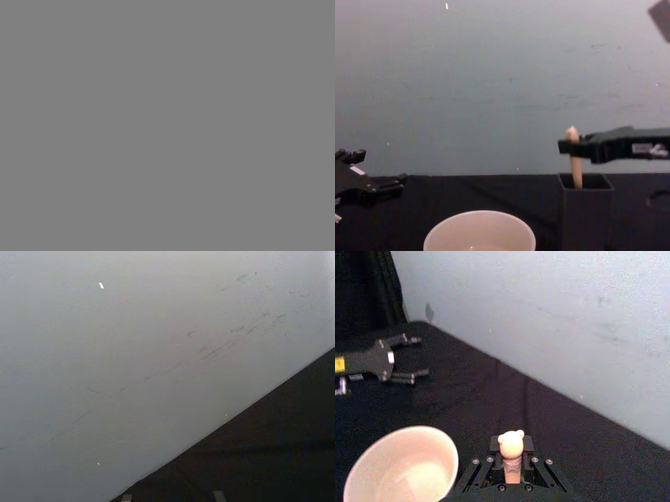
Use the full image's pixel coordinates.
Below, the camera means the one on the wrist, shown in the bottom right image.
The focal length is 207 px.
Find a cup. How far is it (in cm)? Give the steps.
Pixel: (447, 452)
Opposite edges: (355, 463), (458, 463)
Size in the image = 458 - 355 = 103 px
True size ≈ 13.2 cm
Depth = focal length · true size / size in the image = 207 · 13.2 / 103 = 26.5 cm
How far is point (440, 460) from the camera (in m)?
0.315
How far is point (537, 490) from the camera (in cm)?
9.6
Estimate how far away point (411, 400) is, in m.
0.462
